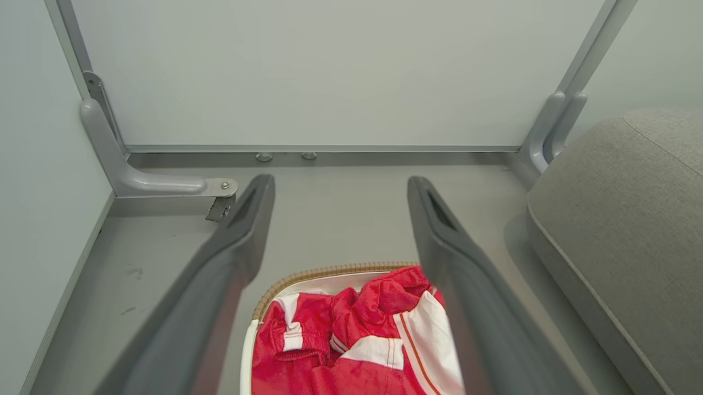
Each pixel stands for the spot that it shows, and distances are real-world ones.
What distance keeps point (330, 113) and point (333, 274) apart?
36.9 centimetres

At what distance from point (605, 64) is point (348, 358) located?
0.828 meters

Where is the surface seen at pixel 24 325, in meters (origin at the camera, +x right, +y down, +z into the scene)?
(-0.364, 0.145, 0.341)

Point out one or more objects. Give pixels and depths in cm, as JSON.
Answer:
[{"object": "clothing", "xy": [365, 355], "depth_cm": 36.7}]

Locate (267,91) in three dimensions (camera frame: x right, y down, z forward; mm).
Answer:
(-161, -207, 614)

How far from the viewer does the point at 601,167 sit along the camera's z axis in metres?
0.498

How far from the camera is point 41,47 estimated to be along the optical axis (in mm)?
342

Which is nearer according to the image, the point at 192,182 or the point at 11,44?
the point at 11,44

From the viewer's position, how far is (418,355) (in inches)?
16.07

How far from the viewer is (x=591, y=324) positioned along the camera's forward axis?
547 mm

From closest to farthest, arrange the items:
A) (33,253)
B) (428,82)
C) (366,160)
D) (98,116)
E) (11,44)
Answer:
(11,44) < (33,253) < (98,116) < (428,82) < (366,160)

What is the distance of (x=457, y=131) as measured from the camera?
787 mm

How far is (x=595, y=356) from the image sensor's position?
56.9cm

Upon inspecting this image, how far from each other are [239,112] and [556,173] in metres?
0.589

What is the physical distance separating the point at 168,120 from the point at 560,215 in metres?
0.731

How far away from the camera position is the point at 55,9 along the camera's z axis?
35.7cm

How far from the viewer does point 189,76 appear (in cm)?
56.2

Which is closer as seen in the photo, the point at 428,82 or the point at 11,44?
the point at 11,44
